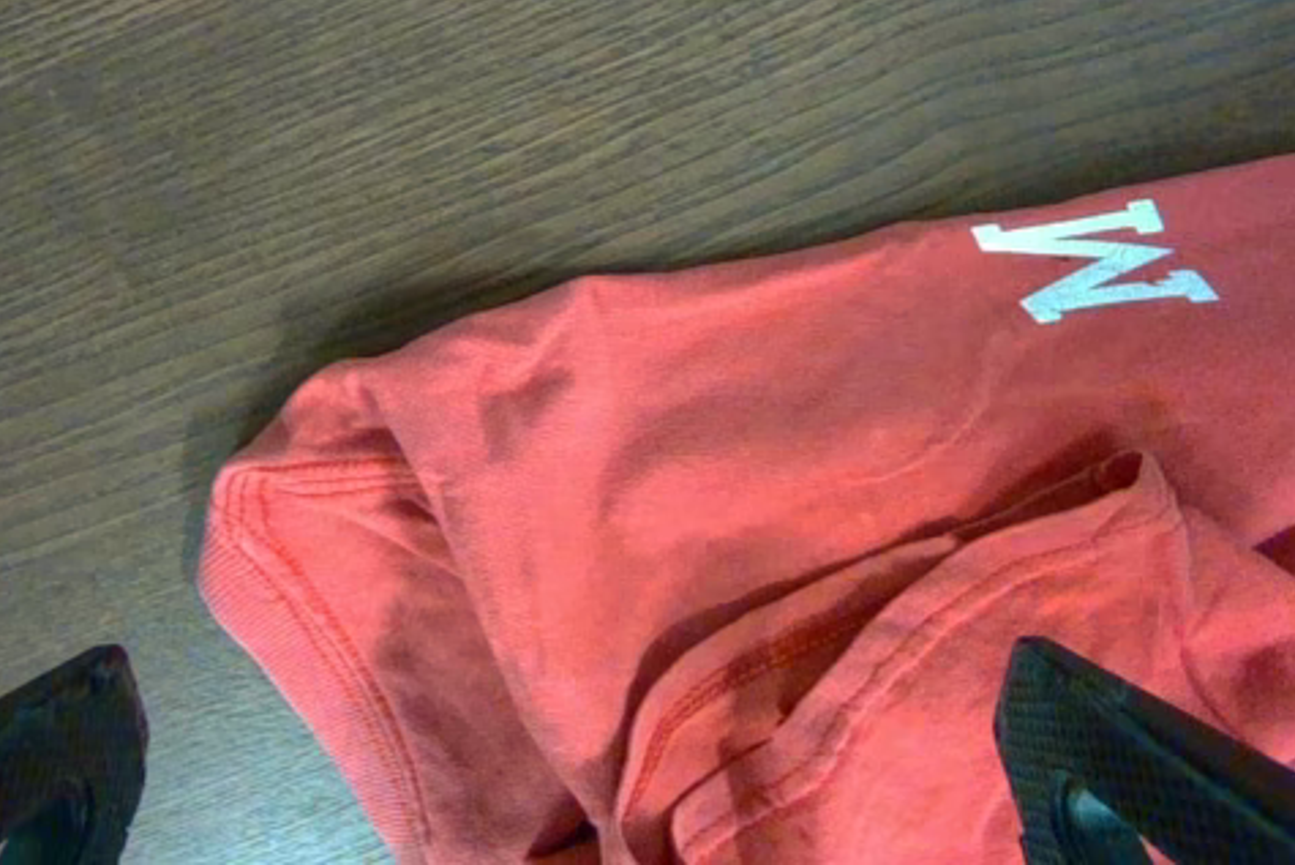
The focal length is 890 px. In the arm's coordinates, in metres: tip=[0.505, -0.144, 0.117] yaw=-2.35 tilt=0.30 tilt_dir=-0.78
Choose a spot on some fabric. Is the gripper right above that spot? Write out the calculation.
Fabric: at (644, 541)
Going straight down, the gripper lands at: (573, 460)
Error right in the image ≈ 0.017 m
Error up in the image ≈ -0.021 m
Image right, in the arm's axes = (cos(yaw), sin(yaw)) = (cos(-2.35), sin(-2.35)) = (-0.703, -0.711)
Image up, in the arm's axes = (-sin(yaw), cos(yaw)) = (0.711, -0.703)
Move = error right × image right + error up × image up = 0.017 × (-0.703, -0.711) + (-0.021) × (0.711, -0.703) = (-0.027, 0.003) m
Goal = tip + move = (0.505, -0.144) + (-0.027, 0.003) = (0.478, -0.141) m
Length of the move = √((-0.027)² + 0.003²) = 0.027 m
Lined up (within 0.02 m)? 0.027 ≥ 0.02, so no
